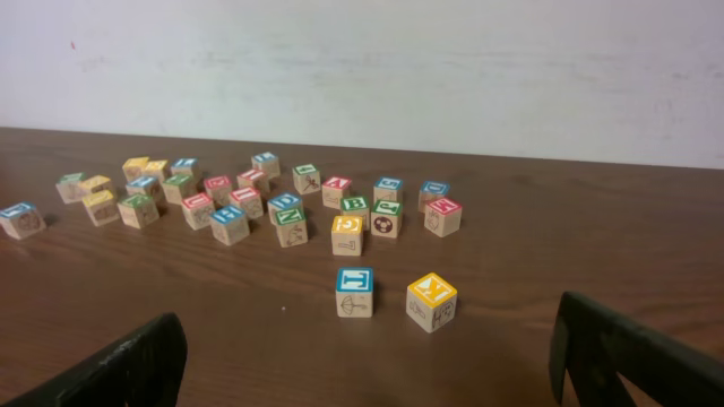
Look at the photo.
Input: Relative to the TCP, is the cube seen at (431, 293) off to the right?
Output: yes
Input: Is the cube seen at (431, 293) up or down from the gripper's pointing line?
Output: It's down.
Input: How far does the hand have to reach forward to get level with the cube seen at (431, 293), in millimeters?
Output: 168 mm from the fingertips.
